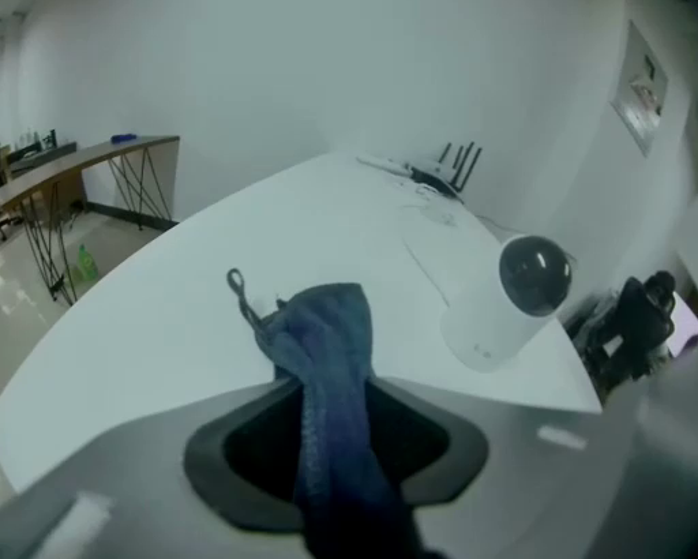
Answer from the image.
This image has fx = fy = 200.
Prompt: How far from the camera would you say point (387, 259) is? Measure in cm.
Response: 25.4 cm

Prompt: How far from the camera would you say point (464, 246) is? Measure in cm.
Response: 37.9 cm

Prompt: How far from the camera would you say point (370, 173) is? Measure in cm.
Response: 63.6 cm

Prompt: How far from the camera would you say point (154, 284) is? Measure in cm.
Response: 12.4 cm

